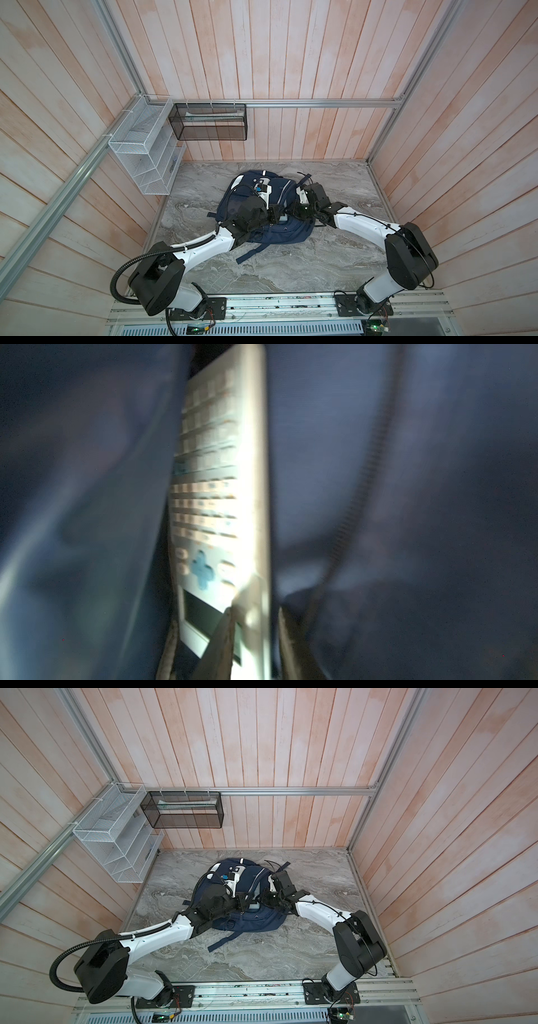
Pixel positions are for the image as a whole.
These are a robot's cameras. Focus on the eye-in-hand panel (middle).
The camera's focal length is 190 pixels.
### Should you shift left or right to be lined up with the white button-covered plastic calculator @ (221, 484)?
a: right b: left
b: left

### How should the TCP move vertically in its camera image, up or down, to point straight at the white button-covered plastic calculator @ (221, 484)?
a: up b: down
a: up

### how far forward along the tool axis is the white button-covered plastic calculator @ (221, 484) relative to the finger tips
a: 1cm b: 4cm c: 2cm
b: 4cm

